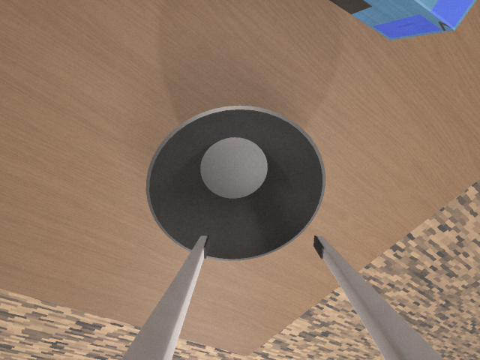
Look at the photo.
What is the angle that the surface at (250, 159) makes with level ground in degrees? approximately 0 deg
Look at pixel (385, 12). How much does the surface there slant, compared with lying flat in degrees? approximately 90 deg
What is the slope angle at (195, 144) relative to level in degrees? approximately 55 deg
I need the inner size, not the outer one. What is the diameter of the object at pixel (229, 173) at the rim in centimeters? approximately 14.1 cm
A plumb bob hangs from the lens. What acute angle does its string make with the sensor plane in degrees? approximately 62 deg
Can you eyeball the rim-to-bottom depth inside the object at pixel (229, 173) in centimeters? approximately 5.4 cm
